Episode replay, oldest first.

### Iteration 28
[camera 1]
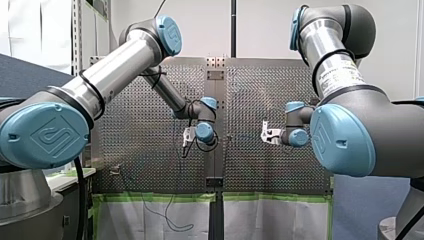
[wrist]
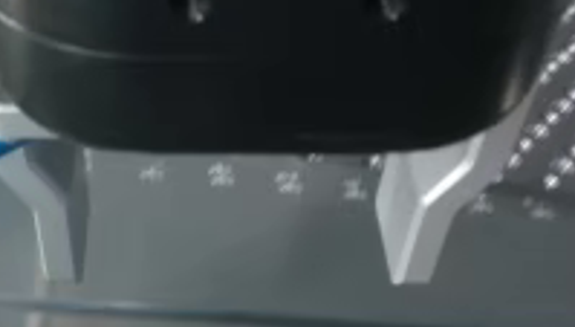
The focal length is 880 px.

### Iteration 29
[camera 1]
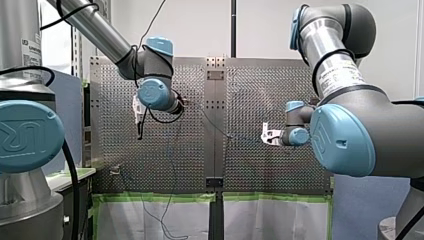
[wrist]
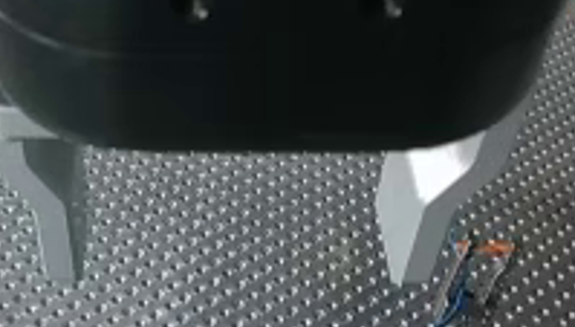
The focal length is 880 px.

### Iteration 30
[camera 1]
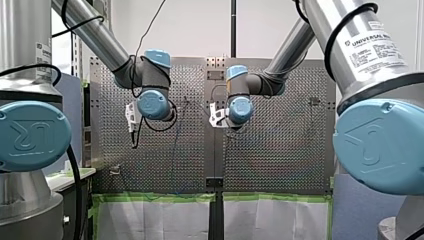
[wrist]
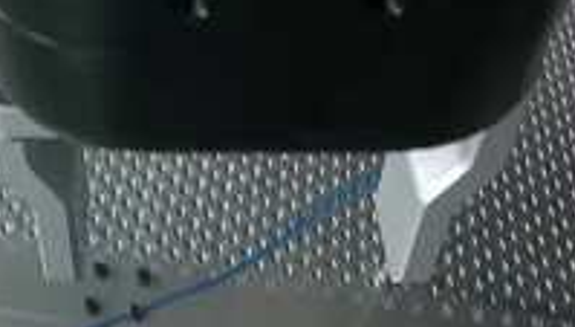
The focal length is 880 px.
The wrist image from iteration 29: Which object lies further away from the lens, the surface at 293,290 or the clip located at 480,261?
surface at 293,290
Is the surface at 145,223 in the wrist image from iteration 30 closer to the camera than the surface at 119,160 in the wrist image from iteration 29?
Yes
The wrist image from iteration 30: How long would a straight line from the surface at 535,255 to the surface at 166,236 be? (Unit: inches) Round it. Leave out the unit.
10
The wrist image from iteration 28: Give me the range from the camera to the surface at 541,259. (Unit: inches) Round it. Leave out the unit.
10
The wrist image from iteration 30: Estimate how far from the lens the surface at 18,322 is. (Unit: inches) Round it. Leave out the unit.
21
